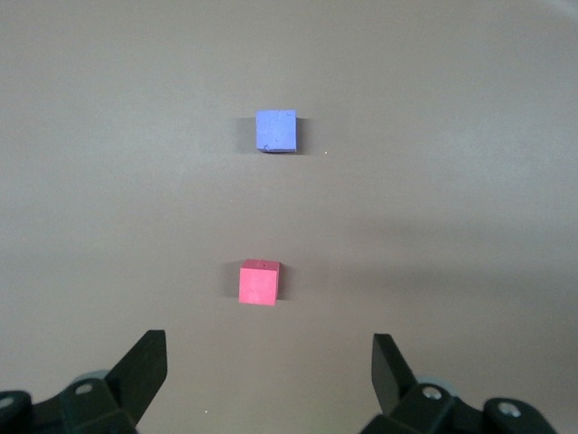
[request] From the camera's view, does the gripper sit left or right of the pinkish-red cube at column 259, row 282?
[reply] right
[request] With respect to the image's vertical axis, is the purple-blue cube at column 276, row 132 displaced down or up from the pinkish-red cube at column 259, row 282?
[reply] up
